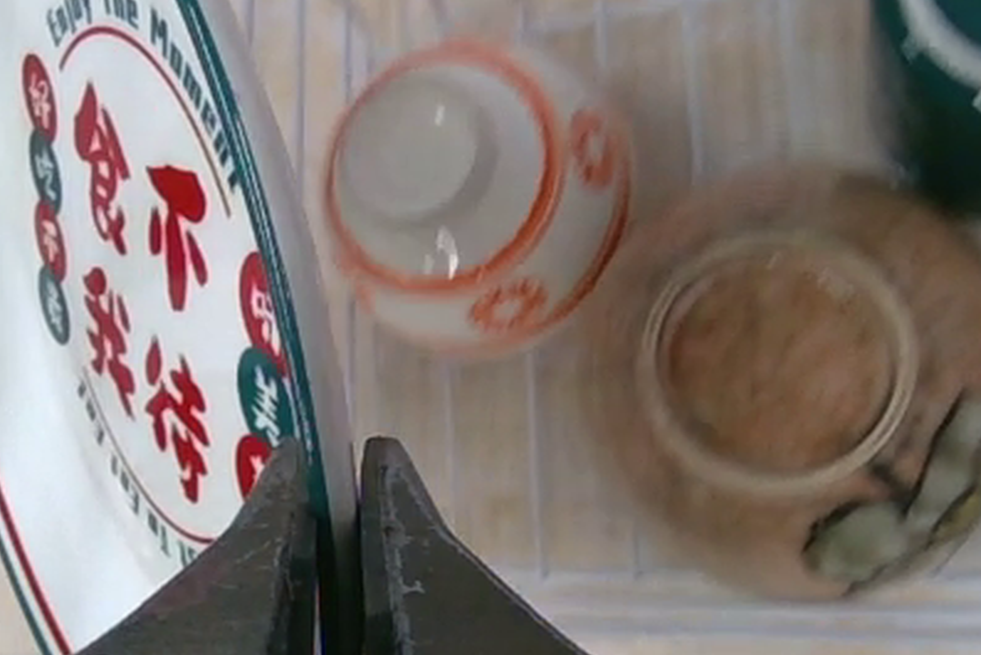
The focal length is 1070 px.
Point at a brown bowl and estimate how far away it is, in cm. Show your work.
Position in the image: (809, 347)
Edge pixels: (696, 193), (929, 552)
Size in the image = √((929 − 696)² + (552 − 193)²) = 428 px
Actual size ≈ 11.0 cm
Distance from the camera = focal length × actual size / size in the image = 1070 × 11.0 / 428 = 27.5 cm
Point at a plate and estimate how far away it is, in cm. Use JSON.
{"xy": [109, 231], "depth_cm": 20.0}
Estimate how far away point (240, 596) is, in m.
0.089
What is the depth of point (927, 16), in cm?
24.3
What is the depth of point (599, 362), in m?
0.301
